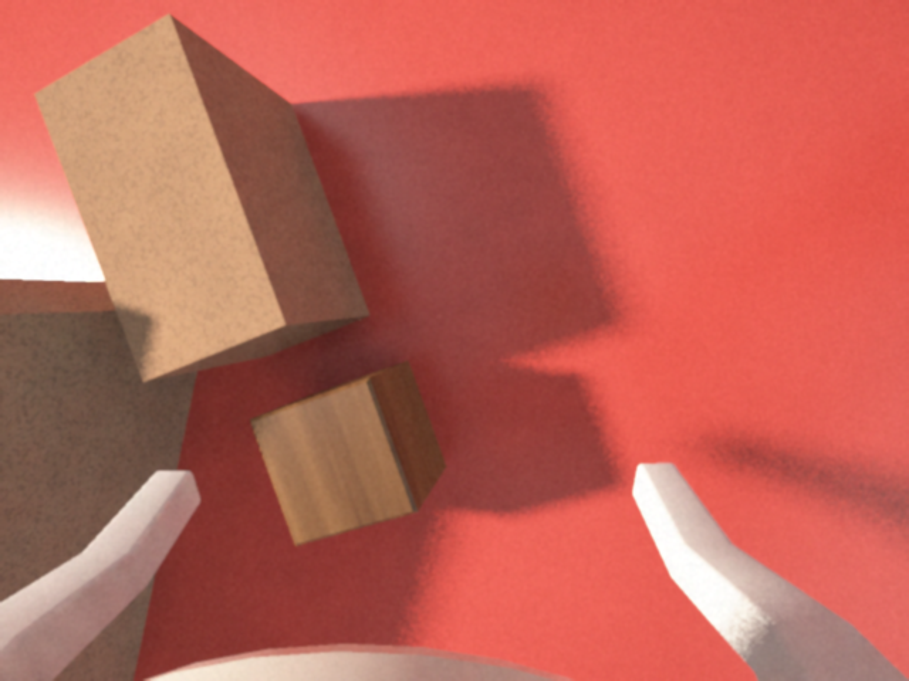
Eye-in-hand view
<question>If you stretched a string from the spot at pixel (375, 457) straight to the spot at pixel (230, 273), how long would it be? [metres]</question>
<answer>0.069</answer>
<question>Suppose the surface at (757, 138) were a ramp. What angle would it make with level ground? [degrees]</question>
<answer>0</answer>
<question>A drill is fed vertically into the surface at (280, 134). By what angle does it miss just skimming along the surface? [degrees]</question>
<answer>0</answer>
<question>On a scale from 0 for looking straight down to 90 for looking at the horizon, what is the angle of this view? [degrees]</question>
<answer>12</answer>
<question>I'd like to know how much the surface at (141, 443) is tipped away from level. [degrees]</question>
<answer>90</answer>
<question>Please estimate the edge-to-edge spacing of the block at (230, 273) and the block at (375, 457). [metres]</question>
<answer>0.021</answer>
